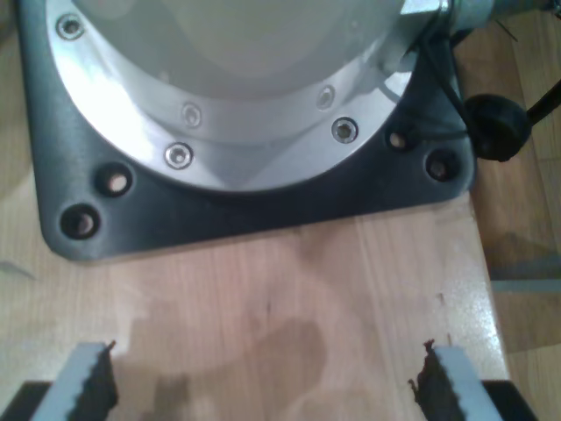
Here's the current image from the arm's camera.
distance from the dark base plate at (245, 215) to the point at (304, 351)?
5.1cm
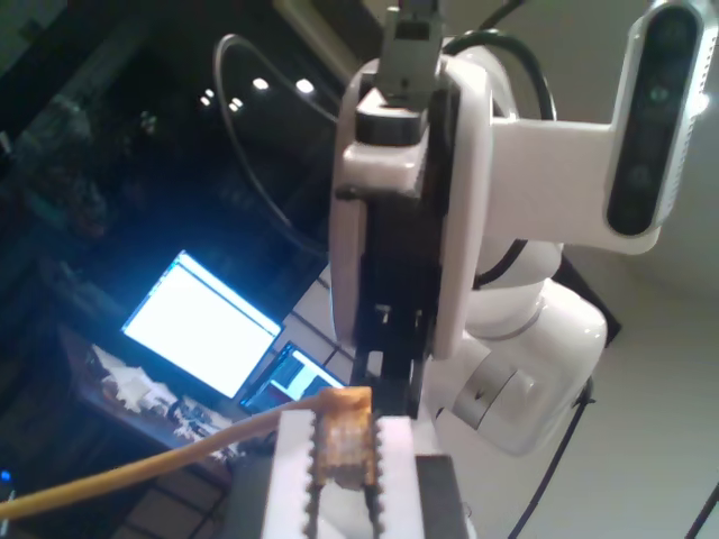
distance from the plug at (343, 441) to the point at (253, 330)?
247.1cm
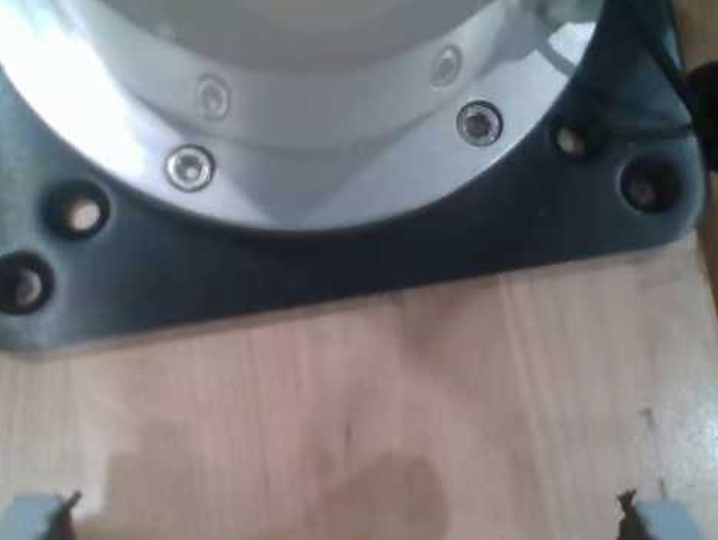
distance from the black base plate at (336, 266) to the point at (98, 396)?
5.3cm
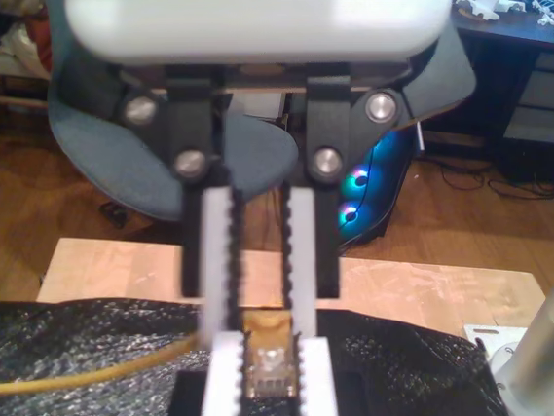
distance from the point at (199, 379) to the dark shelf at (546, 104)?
265.8cm
